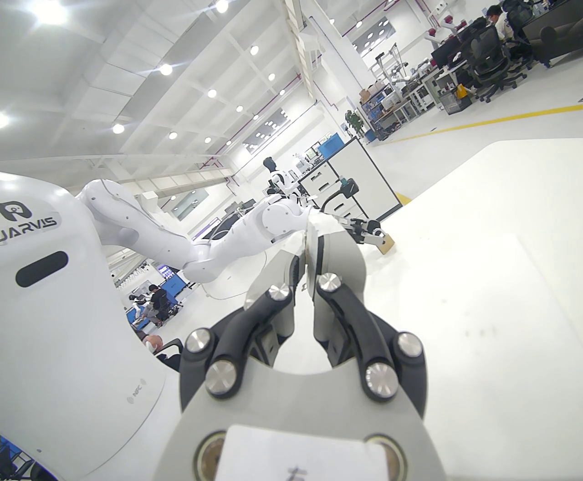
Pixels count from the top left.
So how far away from us is the point at <373, 262> in this picture?
=> About 54.5cm.
Which object has the greater depth, the point at <167, 203> or the padlock at <386, 243>?
=> The point at <167, 203>.
Tell me the distance between the point at <167, 203> and the padlock at <386, 243>.
=> About 680.9cm.
